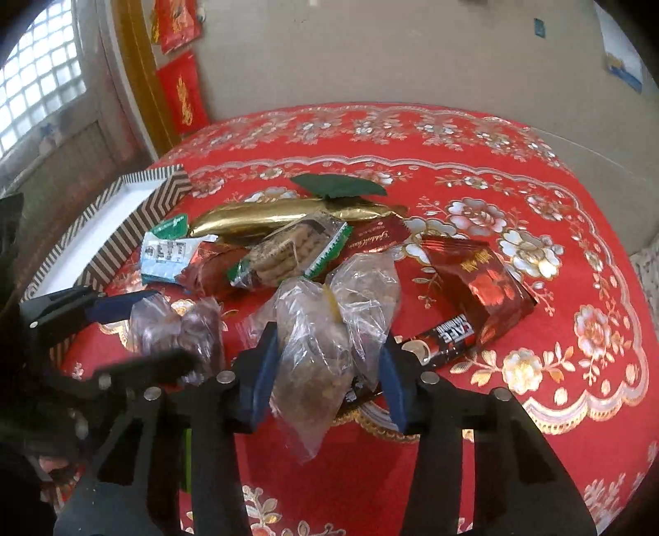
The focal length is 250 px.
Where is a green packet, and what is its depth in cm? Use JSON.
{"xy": [300, 248], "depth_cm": 14.5}
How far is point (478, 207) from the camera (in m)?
0.199
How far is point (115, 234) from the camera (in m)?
0.199
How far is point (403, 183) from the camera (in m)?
0.235
